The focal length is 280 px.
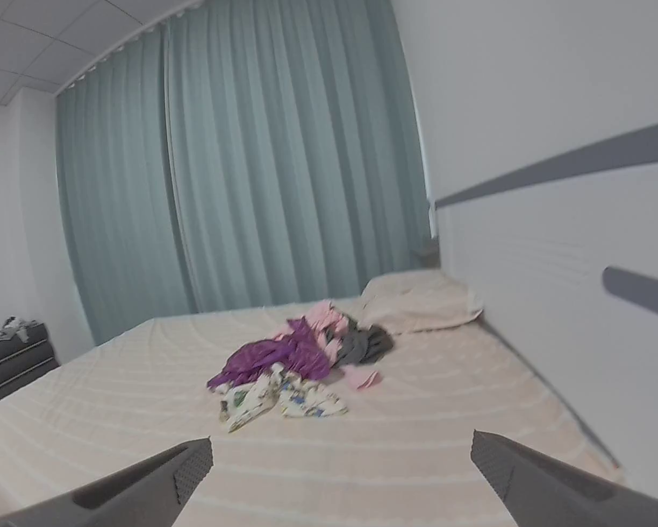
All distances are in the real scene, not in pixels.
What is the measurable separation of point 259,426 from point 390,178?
5.282 ft

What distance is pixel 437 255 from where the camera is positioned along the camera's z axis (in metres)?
1.48

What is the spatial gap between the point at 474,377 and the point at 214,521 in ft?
1.96

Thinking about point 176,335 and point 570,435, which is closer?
point 570,435

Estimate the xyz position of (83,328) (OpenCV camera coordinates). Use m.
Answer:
(-2.529, 0.573, 2.226)

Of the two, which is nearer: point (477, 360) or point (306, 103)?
point (477, 360)

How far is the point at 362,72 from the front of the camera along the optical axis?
65.02 inches

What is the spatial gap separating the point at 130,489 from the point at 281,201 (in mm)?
1847

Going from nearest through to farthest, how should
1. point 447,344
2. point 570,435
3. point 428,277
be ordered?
point 570,435, point 447,344, point 428,277

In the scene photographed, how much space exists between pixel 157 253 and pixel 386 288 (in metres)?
1.82

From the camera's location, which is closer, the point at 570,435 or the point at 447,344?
the point at 570,435

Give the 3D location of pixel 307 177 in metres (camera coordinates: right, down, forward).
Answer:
(-0.139, -0.548, 1.766)

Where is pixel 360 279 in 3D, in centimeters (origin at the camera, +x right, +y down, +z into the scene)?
(21.1, 10.5, 183.0)

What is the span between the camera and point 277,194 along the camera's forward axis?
1.81 m

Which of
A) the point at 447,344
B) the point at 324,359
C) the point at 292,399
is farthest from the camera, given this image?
the point at 447,344

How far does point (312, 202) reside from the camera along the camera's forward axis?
1.78 meters

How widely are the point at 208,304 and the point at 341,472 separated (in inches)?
73.94

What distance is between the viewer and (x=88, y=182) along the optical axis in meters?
2.06

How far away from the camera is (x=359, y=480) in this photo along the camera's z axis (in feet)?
1.14

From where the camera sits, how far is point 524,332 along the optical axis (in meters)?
0.55

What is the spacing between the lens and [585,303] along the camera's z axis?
0.34 m

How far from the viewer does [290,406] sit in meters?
0.55

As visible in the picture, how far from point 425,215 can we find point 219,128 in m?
1.53
